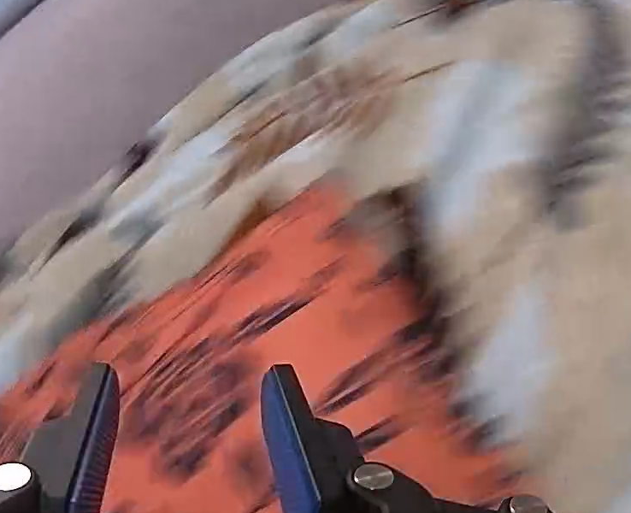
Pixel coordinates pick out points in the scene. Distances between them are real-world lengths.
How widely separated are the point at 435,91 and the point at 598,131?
11.6cm

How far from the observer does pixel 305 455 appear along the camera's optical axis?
8.7 cm

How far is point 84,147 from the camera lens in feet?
1.51

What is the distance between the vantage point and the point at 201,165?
0.41 metres

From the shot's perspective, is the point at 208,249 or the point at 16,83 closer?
the point at 208,249

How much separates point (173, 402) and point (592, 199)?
0.22m

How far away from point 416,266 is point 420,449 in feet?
0.40

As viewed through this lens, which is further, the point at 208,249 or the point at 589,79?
the point at 208,249

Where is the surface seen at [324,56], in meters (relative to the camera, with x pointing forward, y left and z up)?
(0.435, -0.013, 0.171)

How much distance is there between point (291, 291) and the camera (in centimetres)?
23.8

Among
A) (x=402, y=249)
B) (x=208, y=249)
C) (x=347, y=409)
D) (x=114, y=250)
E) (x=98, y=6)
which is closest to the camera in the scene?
(x=347, y=409)

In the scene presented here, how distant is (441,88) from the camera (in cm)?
33.5

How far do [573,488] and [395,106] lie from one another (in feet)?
0.84

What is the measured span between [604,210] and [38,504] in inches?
10.04

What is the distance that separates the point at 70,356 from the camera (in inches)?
11.51

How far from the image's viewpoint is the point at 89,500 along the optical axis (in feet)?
0.25

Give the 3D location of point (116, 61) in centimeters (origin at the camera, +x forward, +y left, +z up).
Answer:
(44.3, 17.9, 18.4)

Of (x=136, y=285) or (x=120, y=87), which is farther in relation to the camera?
(x=120, y=87)

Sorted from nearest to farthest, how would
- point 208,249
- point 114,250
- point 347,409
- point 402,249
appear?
1. point 347,409
2. point 402,249
3. point 208,249
4. point 114,250

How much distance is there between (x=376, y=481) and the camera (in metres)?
0.08

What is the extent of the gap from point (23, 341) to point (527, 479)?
361 millimetres

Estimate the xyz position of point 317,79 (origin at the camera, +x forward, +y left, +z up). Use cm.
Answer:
(41.9, -0.6, 14.4)

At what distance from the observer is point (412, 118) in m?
0.33
